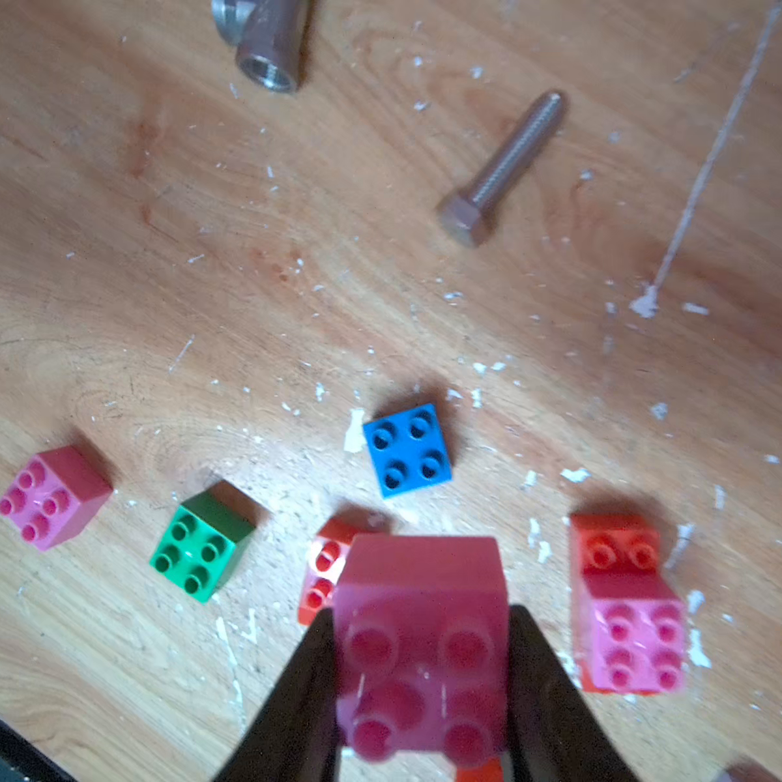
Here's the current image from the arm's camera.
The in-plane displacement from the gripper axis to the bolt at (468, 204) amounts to 1.7 cm to the right and 6.8 cm up.
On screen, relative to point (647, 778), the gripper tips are higher.
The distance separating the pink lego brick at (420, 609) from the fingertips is 2.8 cm.
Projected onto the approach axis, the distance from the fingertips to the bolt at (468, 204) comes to 12.7 cm.
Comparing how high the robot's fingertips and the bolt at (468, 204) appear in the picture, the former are lower.
